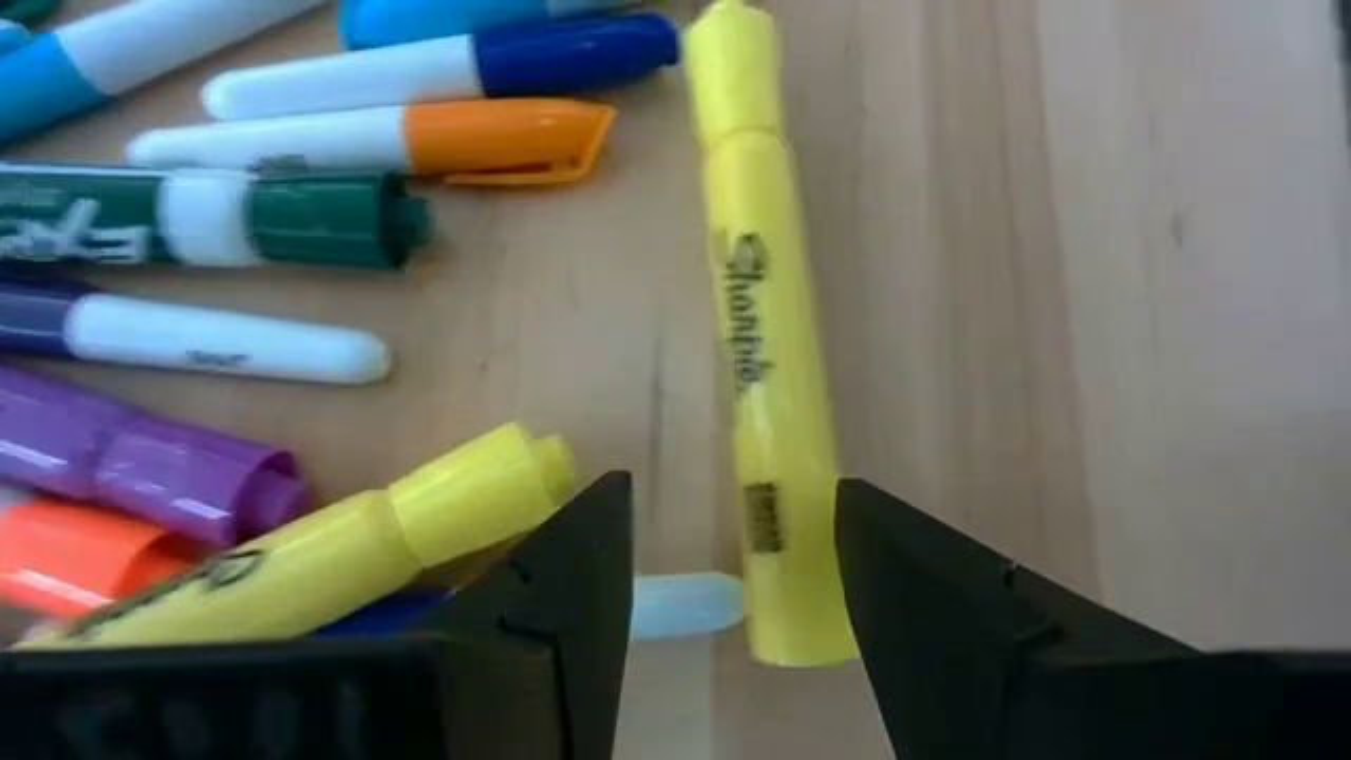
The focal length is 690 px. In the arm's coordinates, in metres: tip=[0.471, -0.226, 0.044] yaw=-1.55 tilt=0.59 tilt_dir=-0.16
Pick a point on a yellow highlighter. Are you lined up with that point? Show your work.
Yellow highlighter: at (758, 340)
Where the gripper would land: (738, 507)
Offset right in the image ≈ 0.004 m
Offset up in the image ≈ 0.028 m
Image right, in the arm's axes = (cos(yaw), sin(yaw)) = (cos(-1.55), sin(-1.55)) = (0.021, -1.000)
Image up, in the arm's axes = (-sin(yaw), cos(yaw)) = (1.000, 0.021)
Move = offset right * image right + offset up * image up = 0.004 * (0.021, -1.000) + 0.028 * (1.000, 0.021) = (0.028, -0.003) m
New position = tip + move = (0.471, -0.226) + (0.028, -0.003) = (0.499, -0.229) m
Length of the move = sqrt(0.028^2 + (-0.003)^2) = 0.028 m
Lined up (within 0.02 m)? 0.028 >= 0.02, so no
